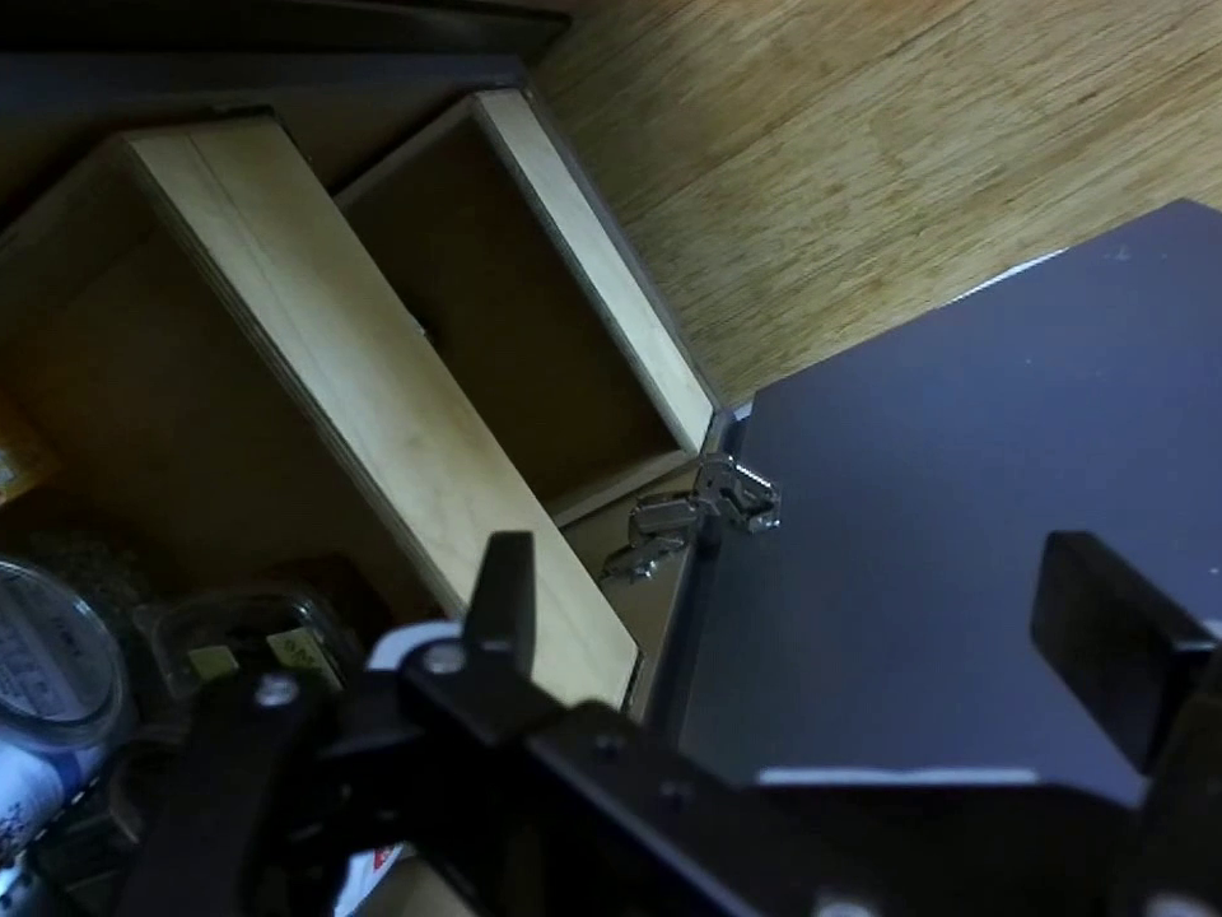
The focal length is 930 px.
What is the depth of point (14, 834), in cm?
47.3
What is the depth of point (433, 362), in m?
0.455
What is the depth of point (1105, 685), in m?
0.138
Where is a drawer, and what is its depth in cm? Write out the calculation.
Location: (498, 250)
Opposite edges: (419, 133), (657, 478)
Size in pixels = √((657 - 419)² + (478 - 133)²) = 419 px
Actual size ≈ 32.8 cm
Distance from the camera = focal length · actual size / size in pixels = 930 · 32.8 / 419 = 72.8 cm
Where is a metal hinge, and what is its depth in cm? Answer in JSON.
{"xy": [735, 494], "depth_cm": 60.7}
